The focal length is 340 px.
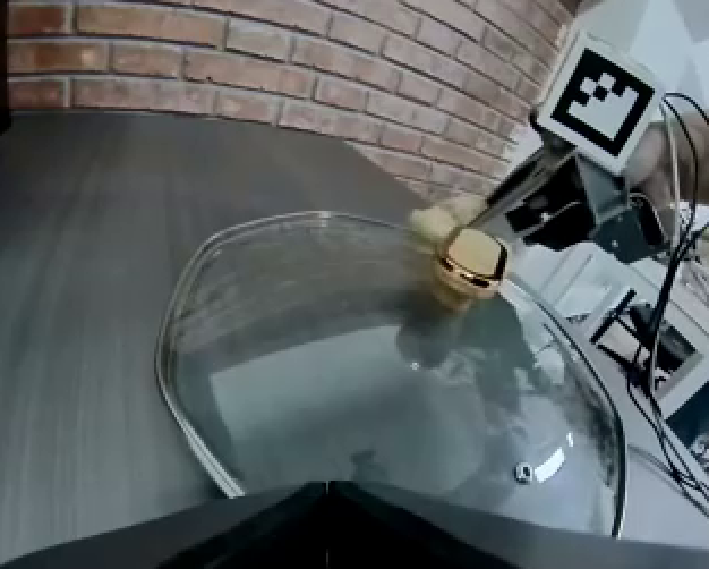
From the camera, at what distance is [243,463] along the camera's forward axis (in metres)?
0.116

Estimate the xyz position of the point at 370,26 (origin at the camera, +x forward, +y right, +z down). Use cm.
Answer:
(58.5, 3.8, -50.0)

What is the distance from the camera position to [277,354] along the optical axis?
0.170 m

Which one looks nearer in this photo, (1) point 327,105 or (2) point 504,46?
(1) point 327,105

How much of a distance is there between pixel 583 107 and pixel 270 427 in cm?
26.0

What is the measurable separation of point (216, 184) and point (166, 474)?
289 mm

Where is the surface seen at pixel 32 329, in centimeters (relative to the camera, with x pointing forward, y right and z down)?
(12.8, -16.0, 2.0)

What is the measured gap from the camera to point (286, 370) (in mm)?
163

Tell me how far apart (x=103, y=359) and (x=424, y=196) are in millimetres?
891

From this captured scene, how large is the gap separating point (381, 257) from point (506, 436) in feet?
0.580

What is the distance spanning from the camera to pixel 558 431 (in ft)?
0.602

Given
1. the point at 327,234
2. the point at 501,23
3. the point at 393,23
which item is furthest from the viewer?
the point at 501,23

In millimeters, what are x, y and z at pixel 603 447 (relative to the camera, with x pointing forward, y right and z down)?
(181, 162, 101)

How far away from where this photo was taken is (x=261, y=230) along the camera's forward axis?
0.860 ft

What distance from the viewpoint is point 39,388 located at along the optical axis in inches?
4.24

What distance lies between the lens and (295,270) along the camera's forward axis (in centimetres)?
23.8

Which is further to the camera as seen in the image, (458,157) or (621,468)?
(458,157)

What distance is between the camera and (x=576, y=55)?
18.1 cm

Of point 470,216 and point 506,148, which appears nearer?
point 470,216

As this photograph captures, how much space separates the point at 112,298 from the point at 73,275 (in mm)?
35

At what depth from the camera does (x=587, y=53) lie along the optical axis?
178 millimetres

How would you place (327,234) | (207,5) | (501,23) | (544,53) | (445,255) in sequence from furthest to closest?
(544,53), (501,23), (207,5), (327,234), (445,255)

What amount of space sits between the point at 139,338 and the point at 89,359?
2.6 cm
